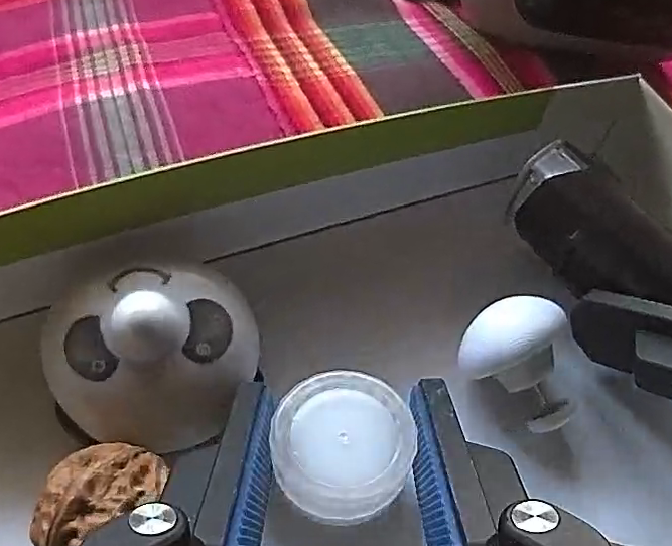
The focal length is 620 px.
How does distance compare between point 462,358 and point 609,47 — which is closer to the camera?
point 462,358

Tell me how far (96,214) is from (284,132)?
75mm

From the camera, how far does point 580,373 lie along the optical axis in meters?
0.147

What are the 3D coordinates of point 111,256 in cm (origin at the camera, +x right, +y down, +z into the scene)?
(-4.9, -0.3, 13.0)

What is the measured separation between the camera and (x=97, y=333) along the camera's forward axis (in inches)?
4.55

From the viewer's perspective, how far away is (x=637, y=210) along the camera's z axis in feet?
0.453

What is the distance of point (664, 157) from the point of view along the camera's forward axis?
0.544 ft

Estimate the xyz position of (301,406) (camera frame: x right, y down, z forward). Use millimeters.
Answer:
(-6, 25, 113)

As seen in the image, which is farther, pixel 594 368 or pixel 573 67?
pixel 573 67

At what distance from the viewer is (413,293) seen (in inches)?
6.04

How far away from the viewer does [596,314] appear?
134mm

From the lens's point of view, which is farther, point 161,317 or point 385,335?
point 385,335

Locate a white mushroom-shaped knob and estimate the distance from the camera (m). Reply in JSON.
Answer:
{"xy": [514, 336], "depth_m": 0.126}

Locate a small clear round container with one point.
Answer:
(343, 443)

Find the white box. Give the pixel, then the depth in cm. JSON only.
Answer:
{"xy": [158, 184], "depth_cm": 12.3}

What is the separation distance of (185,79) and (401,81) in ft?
0.238

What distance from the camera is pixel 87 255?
12.7cm

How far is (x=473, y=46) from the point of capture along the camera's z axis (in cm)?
22.3

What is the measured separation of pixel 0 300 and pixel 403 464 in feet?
0.307

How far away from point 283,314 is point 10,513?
77 mm
